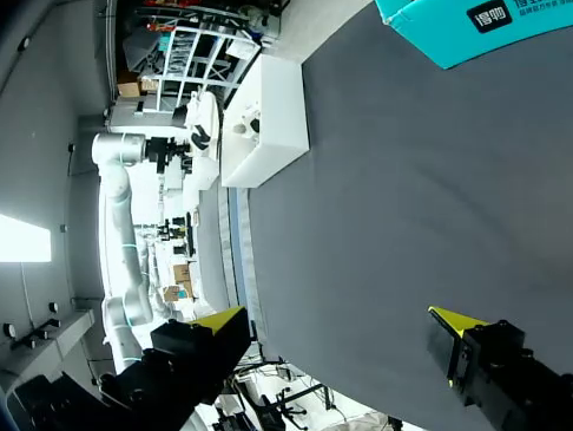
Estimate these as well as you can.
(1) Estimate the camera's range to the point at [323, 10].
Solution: Its depth is about 184 centimeters.
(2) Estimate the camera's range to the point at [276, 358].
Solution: 190 centimeters or so.
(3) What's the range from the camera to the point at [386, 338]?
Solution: Roughly 42 centimeters.
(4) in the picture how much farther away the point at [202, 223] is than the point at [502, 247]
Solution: The point at [202, 223] is farther by 200 centimeters.
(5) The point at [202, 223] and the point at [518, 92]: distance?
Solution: Close to 233 centimeters.
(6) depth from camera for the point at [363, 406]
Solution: About 148 centimeters from the camera.
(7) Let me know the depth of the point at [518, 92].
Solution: It's 19 centimeters away.
